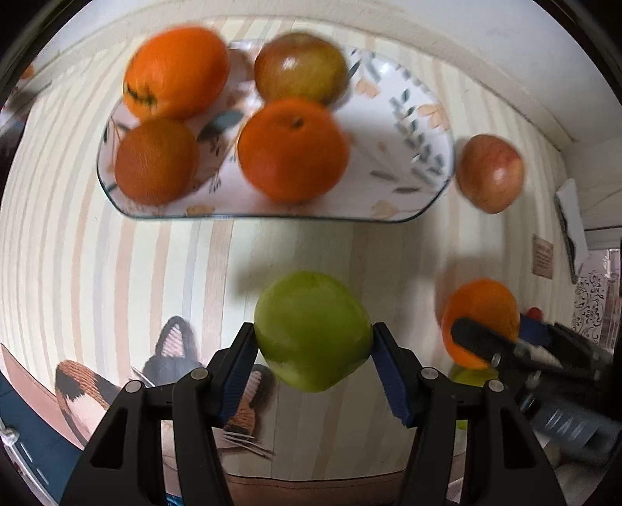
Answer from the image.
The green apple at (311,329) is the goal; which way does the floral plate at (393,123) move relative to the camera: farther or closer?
closer

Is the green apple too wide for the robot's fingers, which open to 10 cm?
no

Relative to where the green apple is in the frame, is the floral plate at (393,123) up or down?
up

